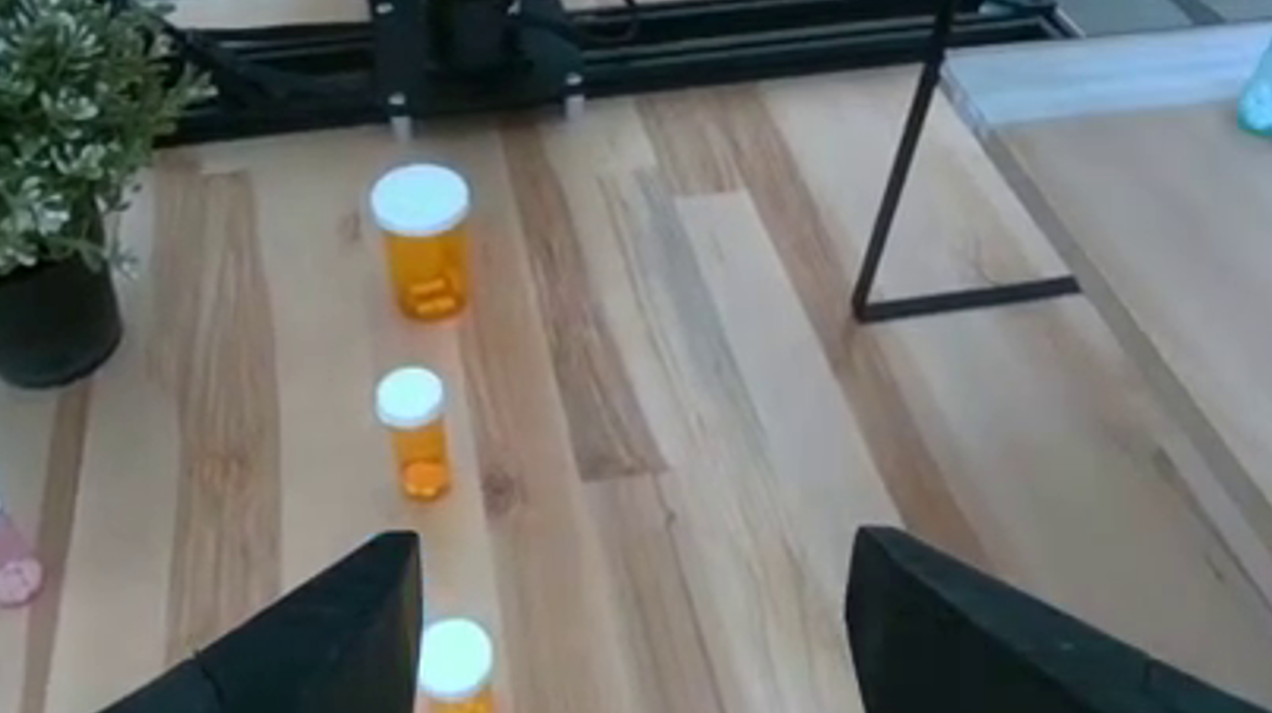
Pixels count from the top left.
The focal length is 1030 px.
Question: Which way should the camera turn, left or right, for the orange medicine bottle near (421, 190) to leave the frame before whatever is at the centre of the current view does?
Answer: right

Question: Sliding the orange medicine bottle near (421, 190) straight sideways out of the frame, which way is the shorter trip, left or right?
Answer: left

